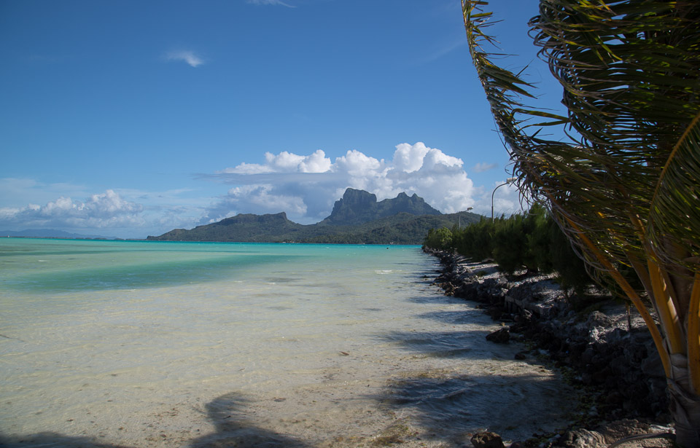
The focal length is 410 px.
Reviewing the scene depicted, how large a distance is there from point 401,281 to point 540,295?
49.5 feet

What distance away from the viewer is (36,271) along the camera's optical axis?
32250 mm

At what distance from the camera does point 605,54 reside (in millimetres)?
3115

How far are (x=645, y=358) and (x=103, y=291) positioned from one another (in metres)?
22.6

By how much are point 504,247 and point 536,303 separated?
312 inches

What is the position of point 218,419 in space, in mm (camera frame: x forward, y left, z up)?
(6059, 1950, -2895)

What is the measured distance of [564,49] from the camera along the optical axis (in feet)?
10.2

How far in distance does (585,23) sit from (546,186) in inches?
58.7

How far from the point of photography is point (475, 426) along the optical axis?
19.4ft

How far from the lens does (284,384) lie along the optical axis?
7.70m

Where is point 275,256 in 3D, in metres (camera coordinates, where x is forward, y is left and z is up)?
(76.56, 13.86, -6.01)

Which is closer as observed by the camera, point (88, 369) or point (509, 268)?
point (88, 369)

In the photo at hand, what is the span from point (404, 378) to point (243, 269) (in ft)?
111

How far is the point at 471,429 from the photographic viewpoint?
5820mm

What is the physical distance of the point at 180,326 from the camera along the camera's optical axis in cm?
1279

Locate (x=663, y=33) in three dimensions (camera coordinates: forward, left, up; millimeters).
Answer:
(3230, -2480, 1509)

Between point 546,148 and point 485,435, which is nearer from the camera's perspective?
point 546,148

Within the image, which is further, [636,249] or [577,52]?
[636,249]

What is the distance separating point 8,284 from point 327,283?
18463 millimetres

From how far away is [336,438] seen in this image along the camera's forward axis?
553 centimetres

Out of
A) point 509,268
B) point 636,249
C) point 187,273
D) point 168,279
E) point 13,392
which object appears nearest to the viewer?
point 636,249

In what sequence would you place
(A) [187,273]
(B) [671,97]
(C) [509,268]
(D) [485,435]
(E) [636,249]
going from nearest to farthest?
(B) [671,97]
(E) [636,249]
(D) [485,435]
(C) [509,268]
(A) [187,273]

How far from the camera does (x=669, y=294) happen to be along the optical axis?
397 cm
